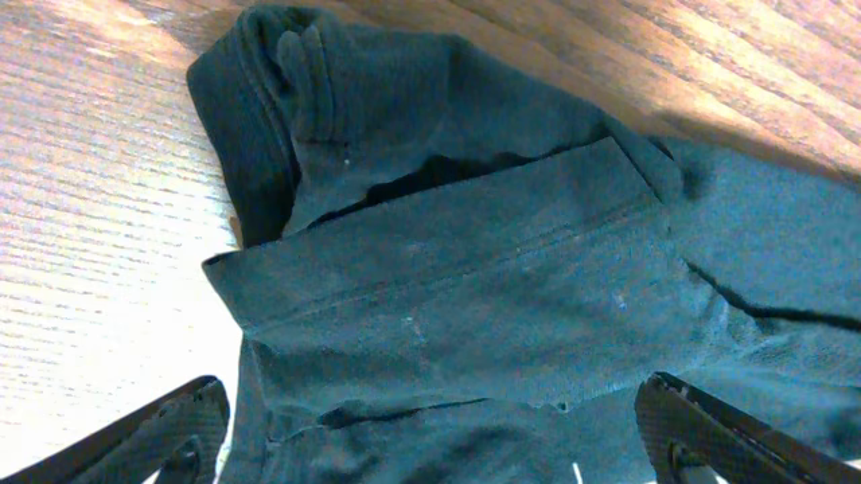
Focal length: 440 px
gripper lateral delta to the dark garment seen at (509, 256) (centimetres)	right: 2.3
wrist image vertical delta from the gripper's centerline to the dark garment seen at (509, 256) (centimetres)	up: 1.2
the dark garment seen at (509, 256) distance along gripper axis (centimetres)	4.3
